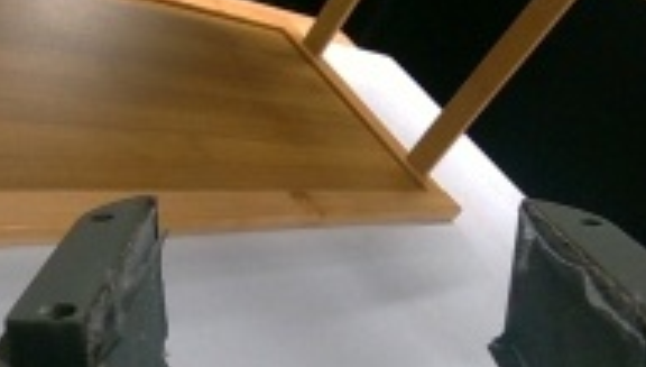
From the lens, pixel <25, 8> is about 0.393 m away.
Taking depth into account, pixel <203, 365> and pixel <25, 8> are 0.230 m apart.
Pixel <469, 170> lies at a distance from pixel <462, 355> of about 0.258 m.
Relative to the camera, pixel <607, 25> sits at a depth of 1.299 m.
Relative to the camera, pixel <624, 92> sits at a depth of 1.282 m.
